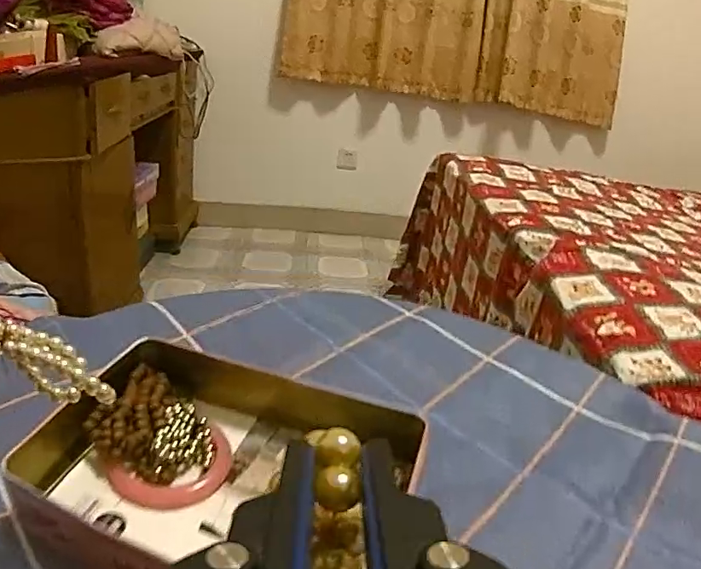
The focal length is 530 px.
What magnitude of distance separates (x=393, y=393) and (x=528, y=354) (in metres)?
0.14

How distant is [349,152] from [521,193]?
1.32m

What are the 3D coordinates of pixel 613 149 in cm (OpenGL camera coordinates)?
(127.5, 67.3, -225.7)

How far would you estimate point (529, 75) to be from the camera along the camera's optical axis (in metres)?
2.03

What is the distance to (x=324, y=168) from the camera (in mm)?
2274

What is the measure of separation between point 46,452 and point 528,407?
13.26 inches

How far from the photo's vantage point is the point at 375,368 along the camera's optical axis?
1.346ft

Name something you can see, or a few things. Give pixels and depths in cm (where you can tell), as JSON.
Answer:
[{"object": "pearls", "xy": [41, 353], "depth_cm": 17.8}, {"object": "gold bead bracelet", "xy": [335, 561]}, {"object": "blue checked cloth", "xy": [561, 451], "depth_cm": 33.8}, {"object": "wooden desk", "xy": [41, 178], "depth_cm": 103.0}]

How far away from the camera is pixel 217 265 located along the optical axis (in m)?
1.96

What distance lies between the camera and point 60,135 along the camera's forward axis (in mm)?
995

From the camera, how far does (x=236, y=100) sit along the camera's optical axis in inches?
83.10

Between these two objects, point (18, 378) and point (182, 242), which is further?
point (182, 242)

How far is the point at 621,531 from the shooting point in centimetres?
26.9

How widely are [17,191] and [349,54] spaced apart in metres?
1.43

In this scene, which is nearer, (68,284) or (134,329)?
(134,329)

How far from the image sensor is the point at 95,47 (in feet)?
4.20

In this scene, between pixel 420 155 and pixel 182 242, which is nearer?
pixel 182 242

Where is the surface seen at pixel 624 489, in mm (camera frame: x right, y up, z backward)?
(188, -135, -300)
